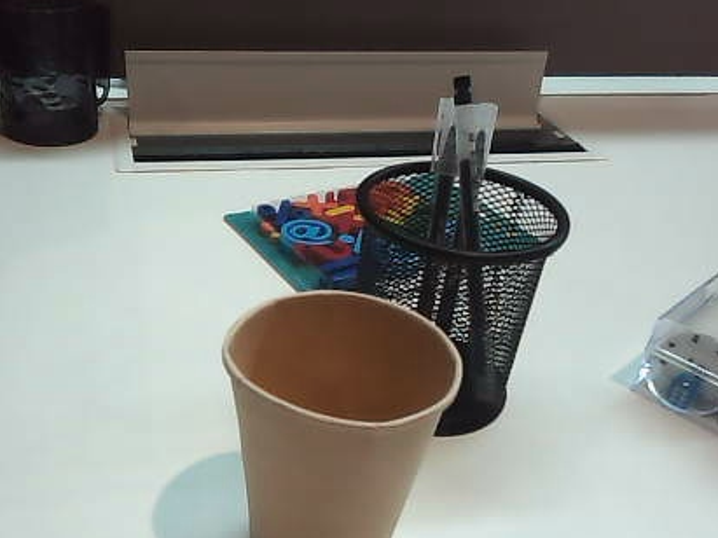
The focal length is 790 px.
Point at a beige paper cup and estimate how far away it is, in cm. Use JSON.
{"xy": [345, 379], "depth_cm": 29.9}
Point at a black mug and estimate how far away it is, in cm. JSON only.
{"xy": [49, 34], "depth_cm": 57.2}
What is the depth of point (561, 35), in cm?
73.1
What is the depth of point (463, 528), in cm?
32.2
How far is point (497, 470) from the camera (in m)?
0.35
